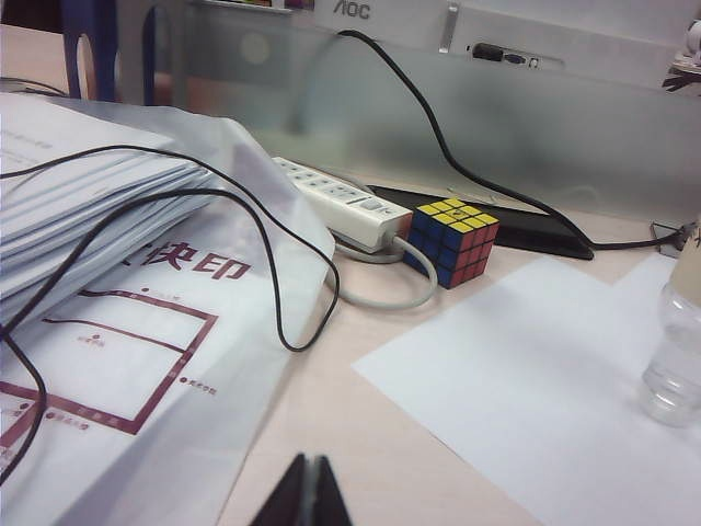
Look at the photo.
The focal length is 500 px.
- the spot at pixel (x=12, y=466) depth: 21.5 cm
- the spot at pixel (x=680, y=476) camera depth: 30.2 cm
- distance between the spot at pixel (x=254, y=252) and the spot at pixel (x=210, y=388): 14.1 cm
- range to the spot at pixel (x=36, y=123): 41.7 cm
